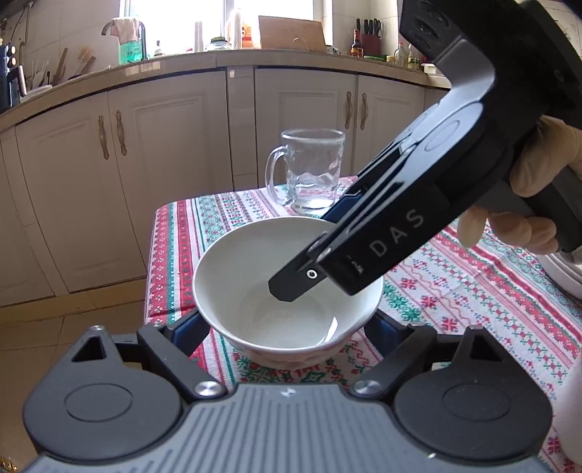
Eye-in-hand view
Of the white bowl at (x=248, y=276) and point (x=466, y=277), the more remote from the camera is point (x=466, y=277).
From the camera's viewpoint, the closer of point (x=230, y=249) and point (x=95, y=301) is point (x=230, y=249).
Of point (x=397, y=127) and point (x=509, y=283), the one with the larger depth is point (x=397, y=127).
